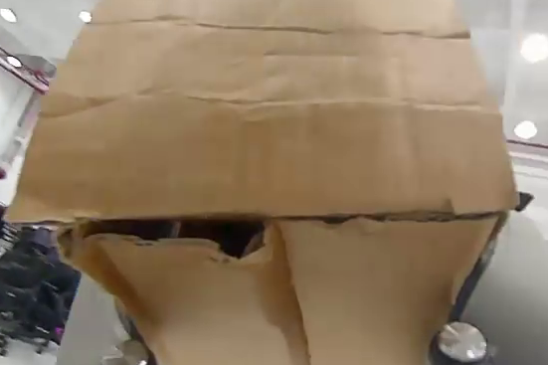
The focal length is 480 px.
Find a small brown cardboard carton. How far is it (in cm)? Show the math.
Pixel: (275, 161)
Edge pixels: (19, 184), (511, 174)
Size in pixels = √((511 - 19)² + (184 - 174)²) = 492 px
True size ≈ 7.8 cm
Distance from the camera = focal length × true size / size in pixels = 480 × 7.8 / 492 = 7.6 cm
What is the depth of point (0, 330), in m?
4.299
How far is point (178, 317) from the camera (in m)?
0.097
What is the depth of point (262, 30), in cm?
9.0
